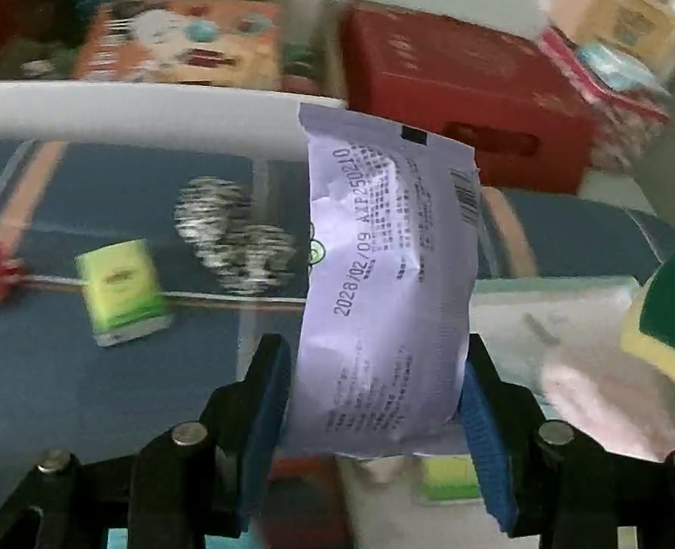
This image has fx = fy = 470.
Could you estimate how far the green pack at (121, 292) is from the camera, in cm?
Approx. 27.6 centimeters.
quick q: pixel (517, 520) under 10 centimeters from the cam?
Yes.
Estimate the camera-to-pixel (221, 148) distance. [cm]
Approx. 44.0 centimeters.
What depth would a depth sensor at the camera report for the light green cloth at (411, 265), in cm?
Not in the image.
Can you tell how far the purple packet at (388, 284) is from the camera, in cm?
Approx. 10.4 centimeters.
